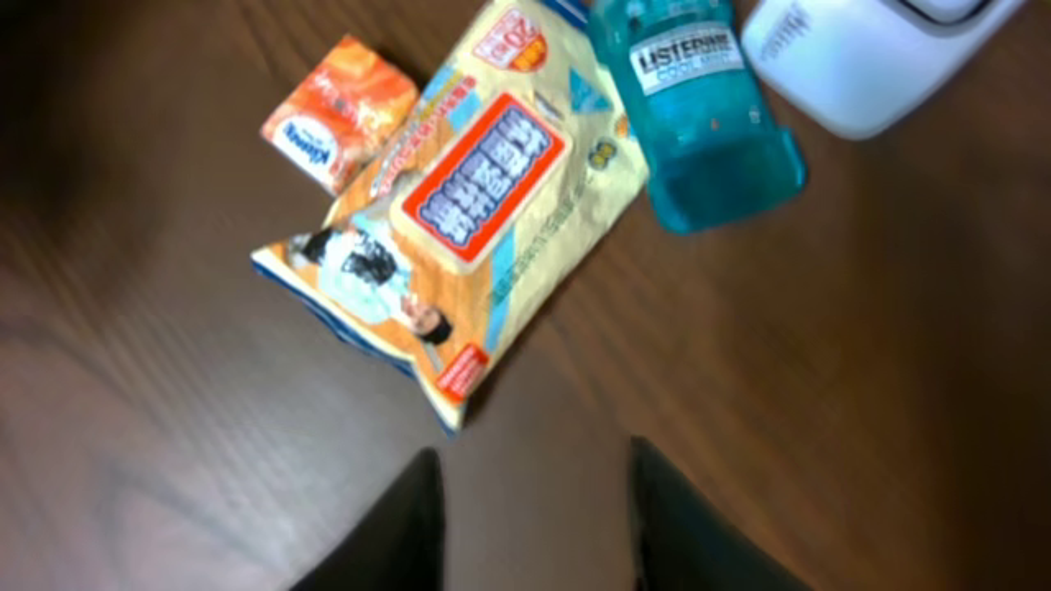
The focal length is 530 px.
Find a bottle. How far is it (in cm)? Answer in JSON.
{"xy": [728, 169], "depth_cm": 26.8}
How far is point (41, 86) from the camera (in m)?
0.318
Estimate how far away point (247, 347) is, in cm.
29.4
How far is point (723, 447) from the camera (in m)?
0.277
